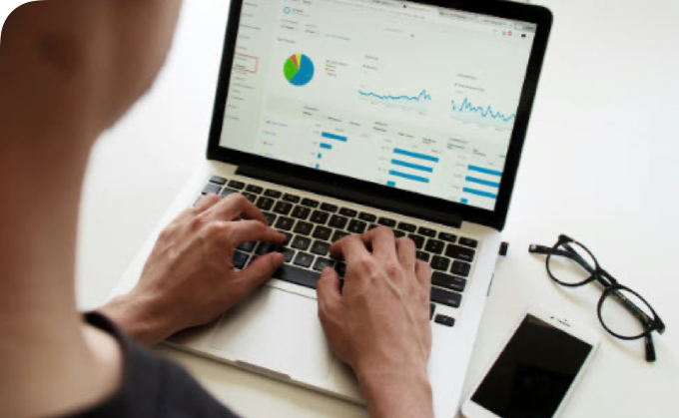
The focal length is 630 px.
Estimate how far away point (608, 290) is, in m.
0.816
